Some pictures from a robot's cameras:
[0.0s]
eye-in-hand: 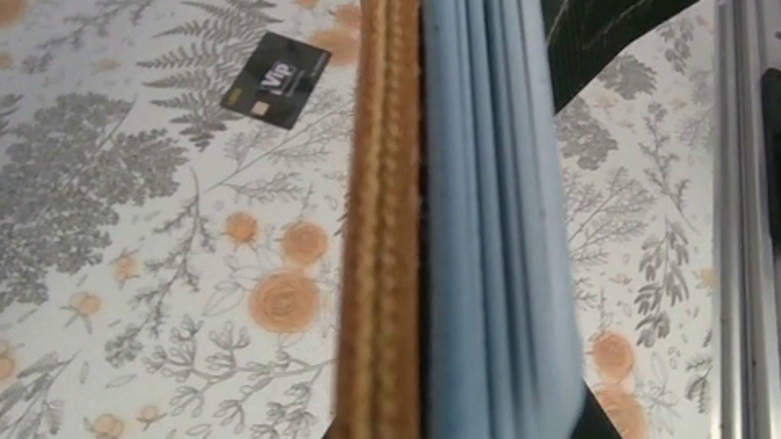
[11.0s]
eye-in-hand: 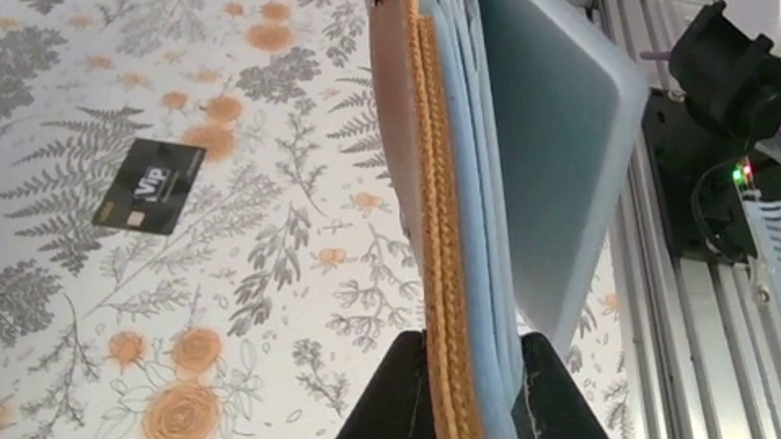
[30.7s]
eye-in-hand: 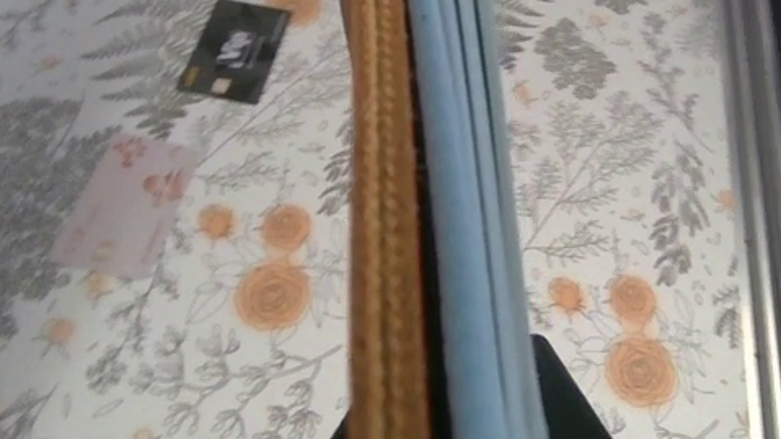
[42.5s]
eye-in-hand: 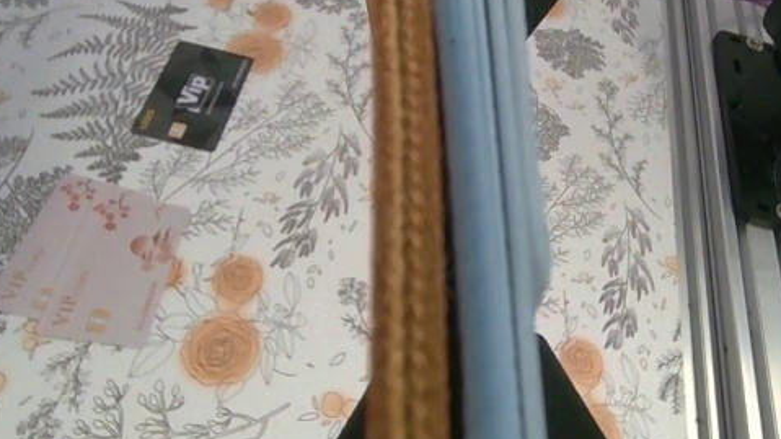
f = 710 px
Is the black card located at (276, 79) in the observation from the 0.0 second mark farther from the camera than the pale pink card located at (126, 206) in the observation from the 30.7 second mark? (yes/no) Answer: yes
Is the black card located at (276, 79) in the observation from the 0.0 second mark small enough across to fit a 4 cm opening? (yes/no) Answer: no
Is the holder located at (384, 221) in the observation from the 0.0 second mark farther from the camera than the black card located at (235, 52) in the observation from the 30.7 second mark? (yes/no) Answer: no
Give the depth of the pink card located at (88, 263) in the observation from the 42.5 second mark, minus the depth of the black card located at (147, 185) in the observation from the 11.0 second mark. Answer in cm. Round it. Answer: -12 cm
